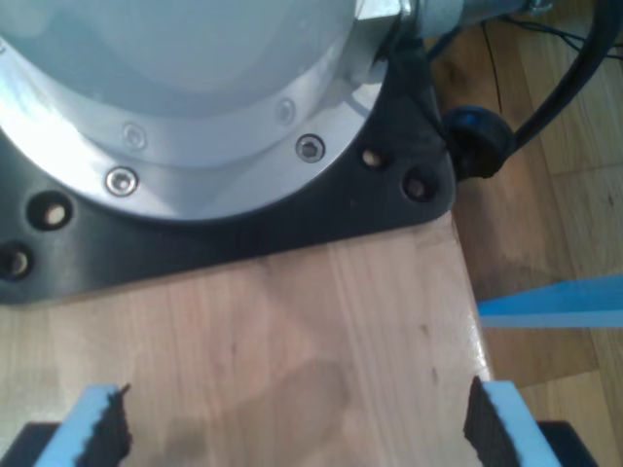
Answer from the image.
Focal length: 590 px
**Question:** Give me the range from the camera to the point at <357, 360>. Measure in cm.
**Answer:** The point at <357, 360> sits about 18.4cm away.

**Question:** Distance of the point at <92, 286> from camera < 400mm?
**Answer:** Yes

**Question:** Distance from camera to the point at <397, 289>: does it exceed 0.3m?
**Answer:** No

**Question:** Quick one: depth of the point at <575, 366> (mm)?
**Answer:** 984mm from the camera.

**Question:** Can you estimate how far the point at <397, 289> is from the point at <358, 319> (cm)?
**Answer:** roughly 1.6cm

